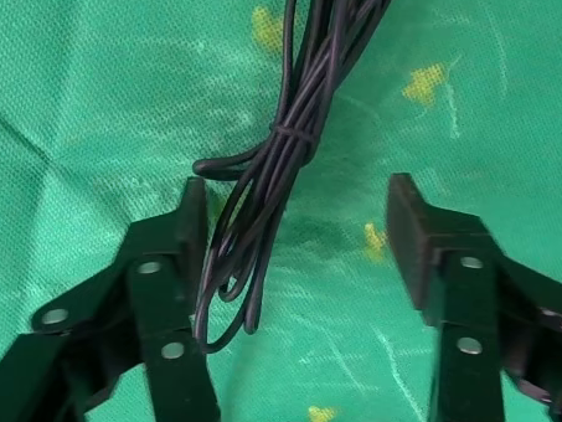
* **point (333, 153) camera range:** 18.5 centimetres
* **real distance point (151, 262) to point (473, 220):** 7.8 centimetres
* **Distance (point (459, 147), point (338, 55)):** 6.3 centimetres
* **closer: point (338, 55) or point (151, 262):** point (151, 262)
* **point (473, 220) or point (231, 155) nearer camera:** point (473, 220)
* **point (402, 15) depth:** 17.3 centimetres
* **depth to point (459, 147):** 19.5 centimetres
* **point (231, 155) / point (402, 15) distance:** 7.2 centimetres
